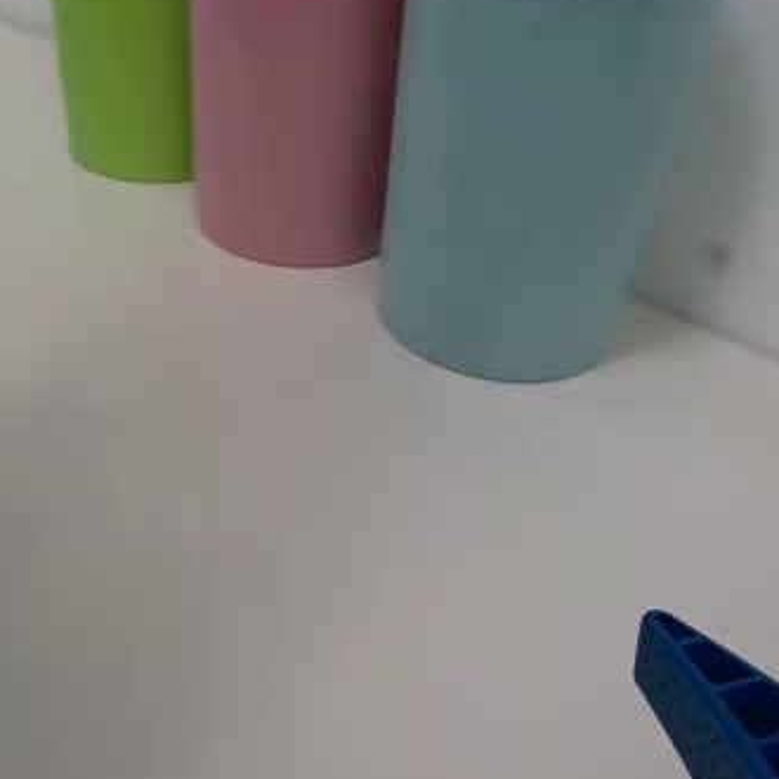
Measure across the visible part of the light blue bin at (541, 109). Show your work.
Real span: about 14.1 cm
Edge pixels: (395, 137), (668, 159)
Apparent span = sqrt((668 - 395)^2 + (159 - 137)^2) = 274 px
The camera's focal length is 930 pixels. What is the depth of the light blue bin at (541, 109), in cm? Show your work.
Distance = focal length * real span / apparent span = 930 * 14.1 / 274 = 47.9 cm
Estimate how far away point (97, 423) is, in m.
0.49
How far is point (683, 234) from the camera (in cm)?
58.3
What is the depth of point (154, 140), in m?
0.70
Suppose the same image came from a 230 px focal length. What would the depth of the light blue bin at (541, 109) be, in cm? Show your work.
Distance = focal length * real span / apparent span = 230 * 14.1 / 274 = 11.8 cm
